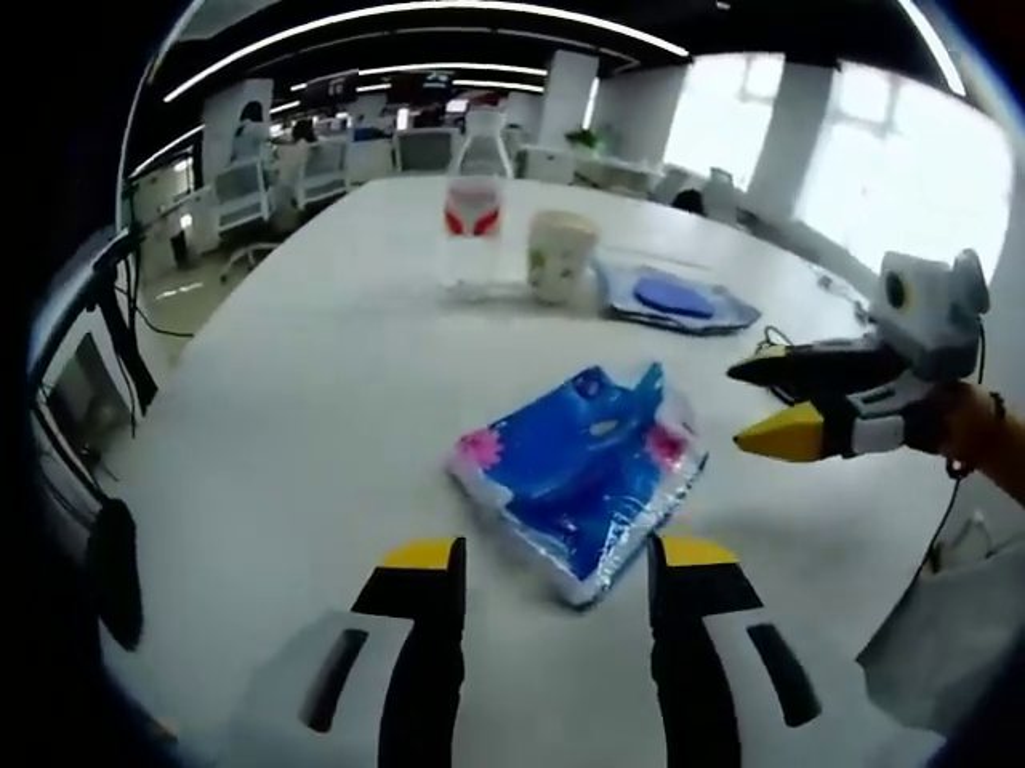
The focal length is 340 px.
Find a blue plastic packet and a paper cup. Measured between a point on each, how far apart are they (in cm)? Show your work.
Blue plastic packet: at (593, 464), depth ≈ 17.4 cm
Paper cup: at (564, 239), depth ≈ 27.0 cm
Offset in the image plane ≈ 17.0 cm
Depth offset = 27.0 - 17.4 = 9.6 cm
Total distance = sqrt(offset in the image plane^2 + depth offset^2) = sqrt(17.0^2 + 9.6^2) = 19.5 cm
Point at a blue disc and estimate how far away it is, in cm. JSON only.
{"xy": [667, 296], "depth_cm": 36.0}
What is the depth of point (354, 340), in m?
0.239
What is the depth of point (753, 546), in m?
0.166
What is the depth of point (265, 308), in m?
0.253
